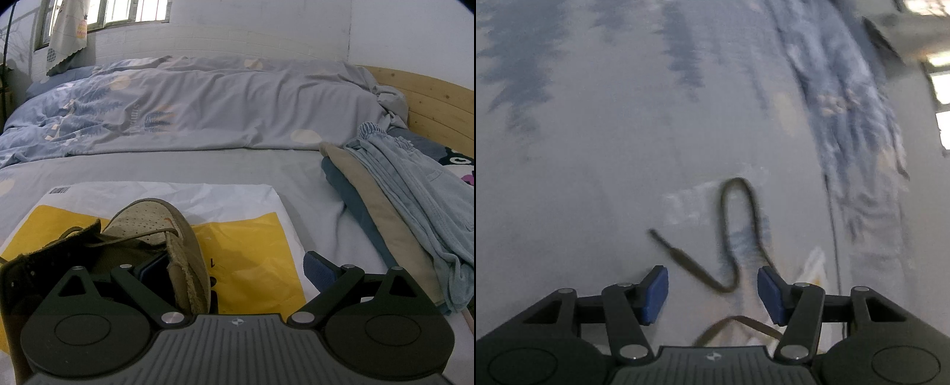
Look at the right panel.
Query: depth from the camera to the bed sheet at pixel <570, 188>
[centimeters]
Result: 11.7 centimeters, roughly.
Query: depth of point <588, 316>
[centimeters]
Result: 8.6 centimeters, roughly.
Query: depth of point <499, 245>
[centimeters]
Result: 8.4 centimeters, roughly.
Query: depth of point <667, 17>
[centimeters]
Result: 20.0 centimeters, roughly.
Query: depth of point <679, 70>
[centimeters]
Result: 20.1 centimeters, roughly.
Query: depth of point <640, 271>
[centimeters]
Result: 14.3 centimeters, roughly.
